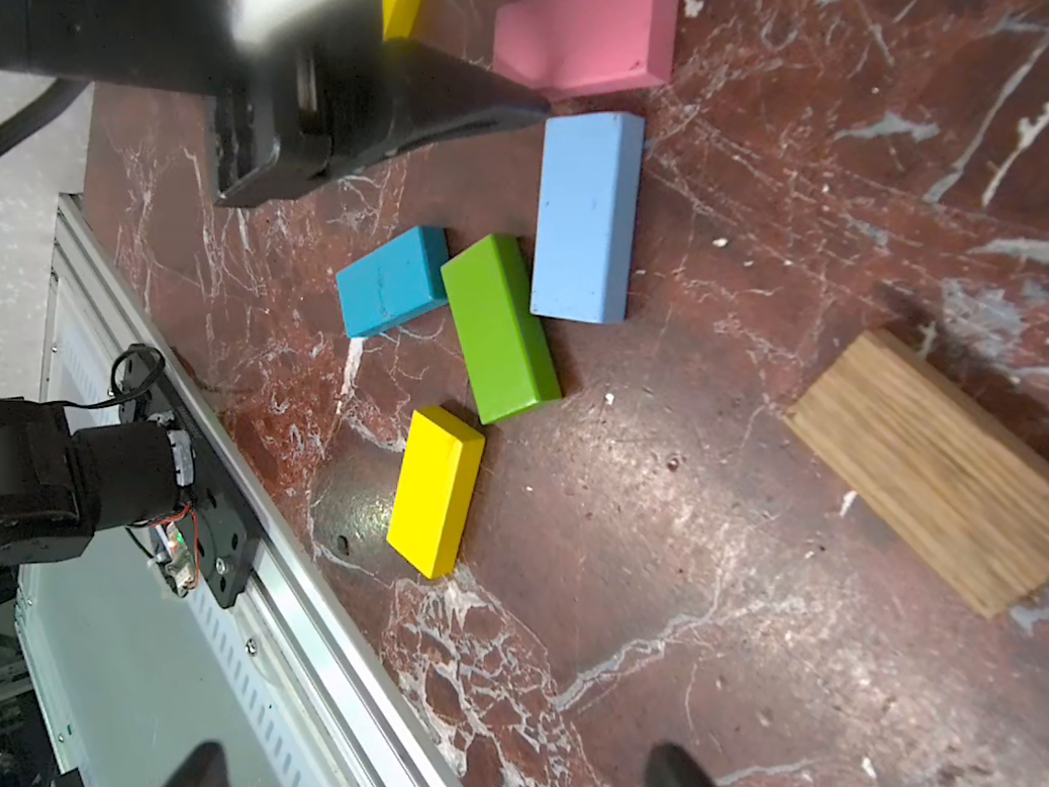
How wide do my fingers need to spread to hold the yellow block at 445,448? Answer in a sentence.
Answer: The width across the yellow block at 445,448 works out to 0.032 meters.
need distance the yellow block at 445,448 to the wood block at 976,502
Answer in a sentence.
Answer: Measured point to point, the yellow block at 445,448 and the wood block at 976,502 are 0.167 meters apart.
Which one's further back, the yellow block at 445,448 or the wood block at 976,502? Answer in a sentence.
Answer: Of the yellow block at 445,448 and the wood block at 976,502, the one farther from the camera is the yellow block.
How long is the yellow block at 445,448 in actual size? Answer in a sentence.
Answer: In real life, the yellow block at 445,448 is about 0.064 meters long.
